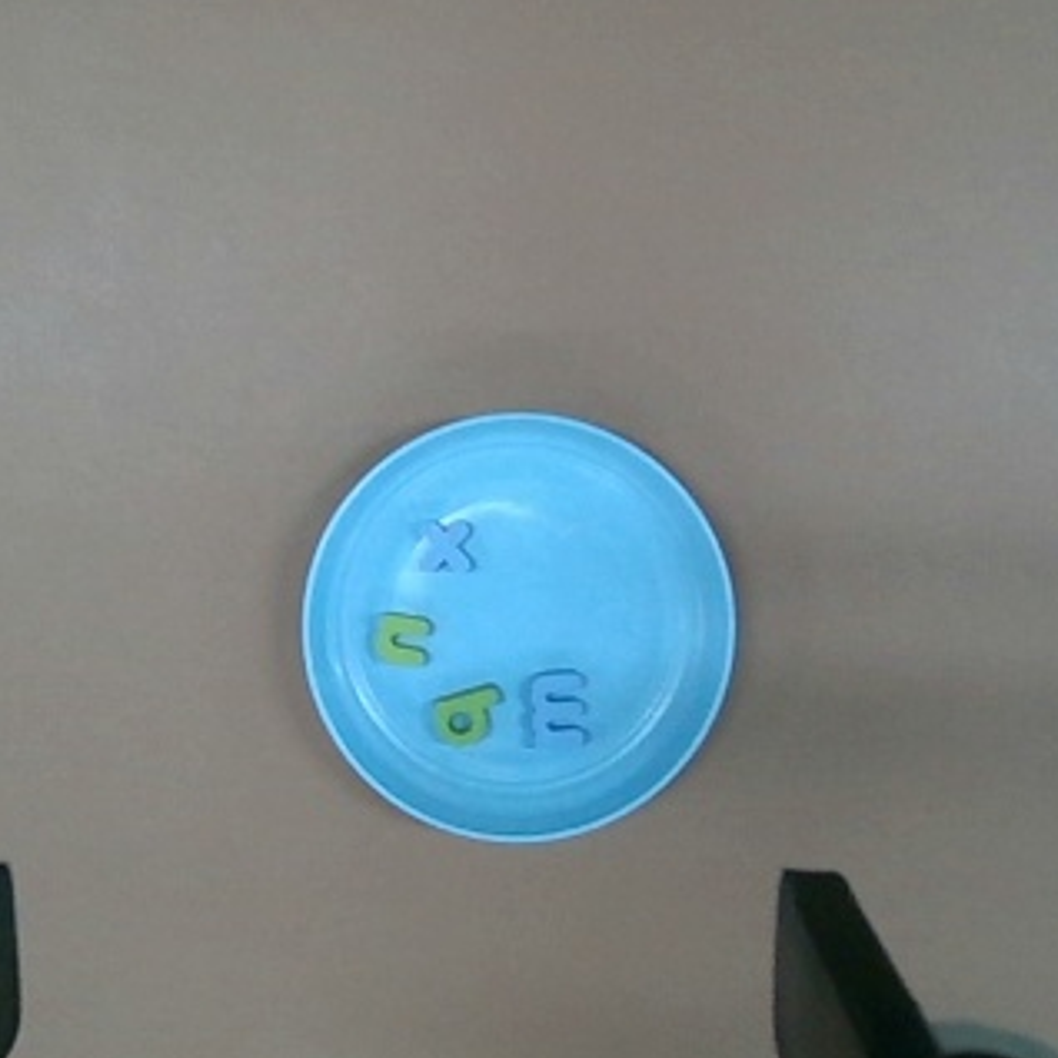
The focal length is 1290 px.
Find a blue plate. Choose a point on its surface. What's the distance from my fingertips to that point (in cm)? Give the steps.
Where the fingertips would meet: at (395, 944), depth ≈ 16.4 cm
Blue plate: at (520, 627), depth ≈ 61.6 cm
Ahead = object depth - fingertip depth = 61.6 - 16.4 = 45.2 cm
Right of the fingertips ≈ 3.1 cm
Down from the fingertips ≈ 1.9 cm
Distance = sqrt(ahead^2 + right^2 + down^2) = sqrt(45.2^2 + 3.1^2 + 1.9^2) = 45.3 cm
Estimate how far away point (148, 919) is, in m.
0.623
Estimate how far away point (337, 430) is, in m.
0.617
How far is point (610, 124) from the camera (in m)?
0.614
